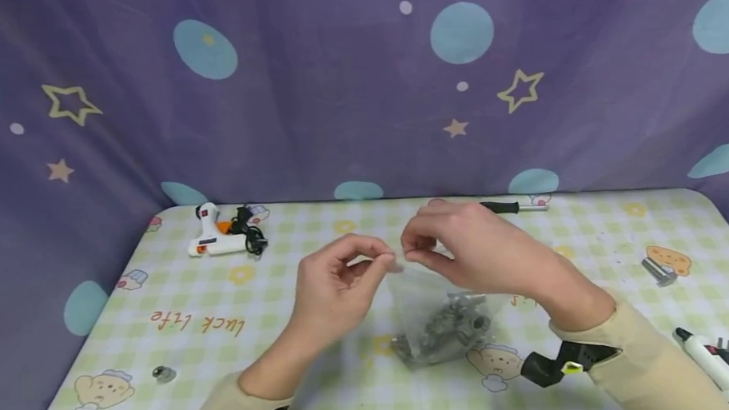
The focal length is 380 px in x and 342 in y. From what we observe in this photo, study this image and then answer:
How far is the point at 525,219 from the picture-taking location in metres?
0.631

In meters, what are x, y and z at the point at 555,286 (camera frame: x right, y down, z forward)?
(0.150, 0.071, 0.282)

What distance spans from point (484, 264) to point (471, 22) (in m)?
0.316

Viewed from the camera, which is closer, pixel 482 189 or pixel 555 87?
pixel 555 87

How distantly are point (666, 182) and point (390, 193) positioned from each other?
486 mm

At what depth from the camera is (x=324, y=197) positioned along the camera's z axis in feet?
2.242

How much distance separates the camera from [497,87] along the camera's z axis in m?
0.486

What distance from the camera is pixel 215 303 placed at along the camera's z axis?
589 millimetres

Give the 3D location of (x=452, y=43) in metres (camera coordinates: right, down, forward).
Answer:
(0.104, -0.210, 0.450)

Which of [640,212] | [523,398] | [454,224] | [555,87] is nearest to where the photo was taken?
[454,224]

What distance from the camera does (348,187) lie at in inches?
25.98

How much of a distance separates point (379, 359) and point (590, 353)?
0.279m

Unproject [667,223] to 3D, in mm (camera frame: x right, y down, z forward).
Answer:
(516, 33, 589)

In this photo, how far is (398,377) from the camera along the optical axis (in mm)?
472

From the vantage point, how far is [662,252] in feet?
1.802

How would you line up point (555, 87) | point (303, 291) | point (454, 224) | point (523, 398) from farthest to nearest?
1. point (555, 87)
2. point (523, 398)
3. point (303, 291)
4. point (454, 224)

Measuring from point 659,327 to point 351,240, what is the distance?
45.4cm

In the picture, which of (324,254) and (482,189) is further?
(482,189)

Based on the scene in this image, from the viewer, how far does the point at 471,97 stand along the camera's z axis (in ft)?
1.670

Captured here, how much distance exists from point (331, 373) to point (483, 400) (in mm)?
196

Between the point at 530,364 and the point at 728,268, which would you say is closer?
the point at 530,364

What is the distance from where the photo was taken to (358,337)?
0.518 meters

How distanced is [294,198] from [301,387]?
345 millimetres
